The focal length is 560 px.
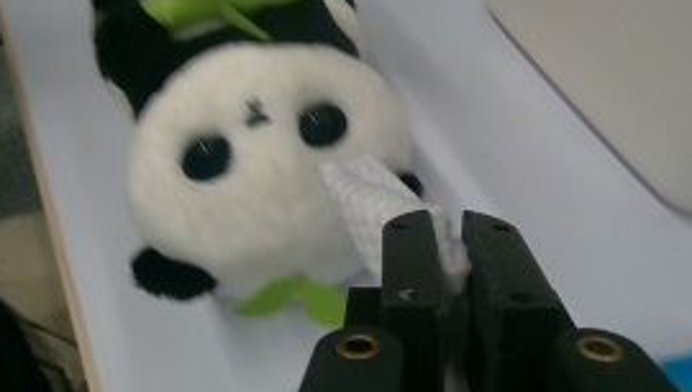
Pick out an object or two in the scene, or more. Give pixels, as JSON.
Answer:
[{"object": "white wipe", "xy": [372, 198]}]

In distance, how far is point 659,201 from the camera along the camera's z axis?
0.301m

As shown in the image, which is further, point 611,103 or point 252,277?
point 611,103

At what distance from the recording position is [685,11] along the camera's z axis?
225 mm

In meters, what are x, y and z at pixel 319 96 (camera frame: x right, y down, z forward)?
(-0.011, -0.042, 0.238)

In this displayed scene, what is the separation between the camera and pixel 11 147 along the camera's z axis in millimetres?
1404

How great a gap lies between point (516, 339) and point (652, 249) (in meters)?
0.257

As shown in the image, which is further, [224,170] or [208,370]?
[208,370]

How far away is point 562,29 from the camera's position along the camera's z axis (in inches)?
12.57

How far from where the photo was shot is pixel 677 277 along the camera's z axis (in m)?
0.274

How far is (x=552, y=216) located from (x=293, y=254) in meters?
0.155

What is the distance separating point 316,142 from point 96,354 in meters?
0.174

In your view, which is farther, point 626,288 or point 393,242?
point 626,288

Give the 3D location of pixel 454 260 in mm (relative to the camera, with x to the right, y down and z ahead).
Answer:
(20, 12, 103)

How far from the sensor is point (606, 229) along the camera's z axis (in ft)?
0.974

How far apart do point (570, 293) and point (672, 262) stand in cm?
5.8

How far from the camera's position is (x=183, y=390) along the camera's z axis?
0.931 ft

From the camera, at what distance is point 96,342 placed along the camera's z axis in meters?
0.308
